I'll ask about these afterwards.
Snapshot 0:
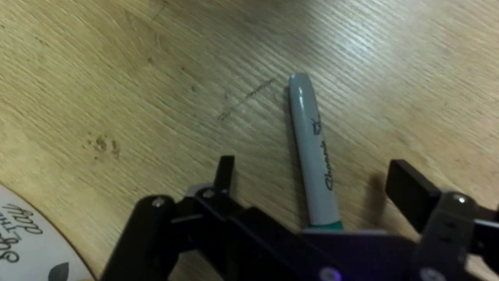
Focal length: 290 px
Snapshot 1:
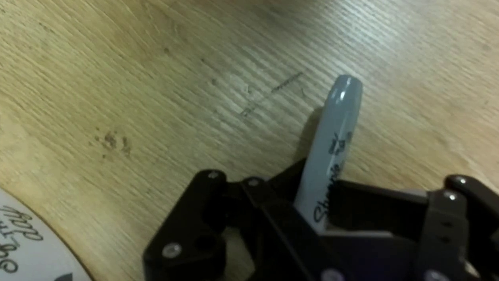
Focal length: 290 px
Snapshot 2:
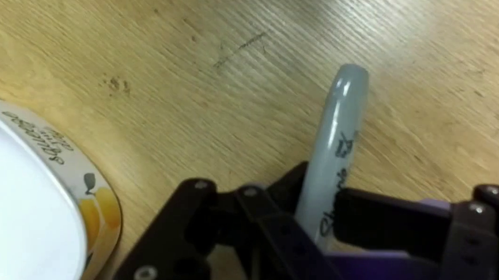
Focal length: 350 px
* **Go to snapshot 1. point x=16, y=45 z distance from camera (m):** 0.176
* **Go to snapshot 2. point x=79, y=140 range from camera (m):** 0.257
